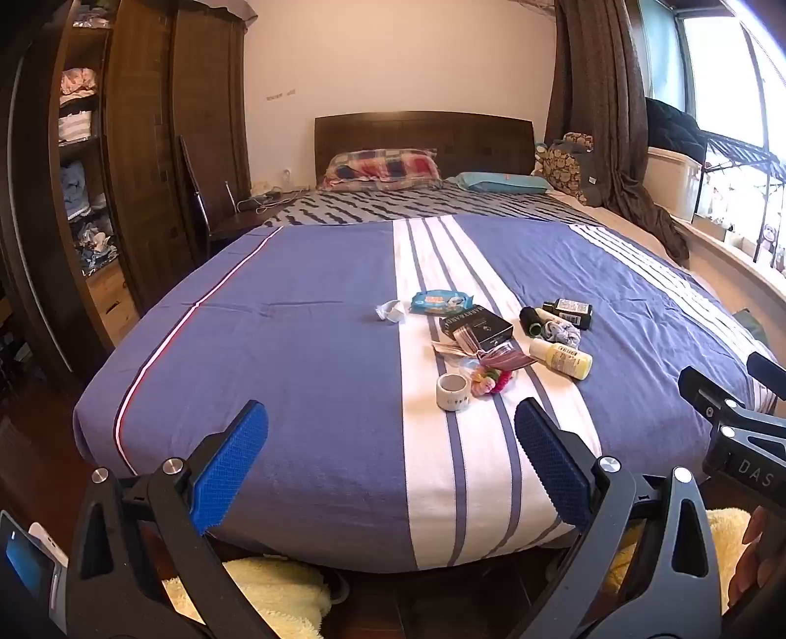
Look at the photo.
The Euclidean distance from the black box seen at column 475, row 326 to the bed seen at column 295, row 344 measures 25 centimetres.
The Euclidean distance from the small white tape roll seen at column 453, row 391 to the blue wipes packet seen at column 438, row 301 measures 20 centimetres.
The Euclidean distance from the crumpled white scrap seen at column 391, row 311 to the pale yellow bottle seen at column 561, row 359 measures 24 centimetres.
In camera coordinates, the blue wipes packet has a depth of 46 centimetres.
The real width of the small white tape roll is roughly 3 centimetres.
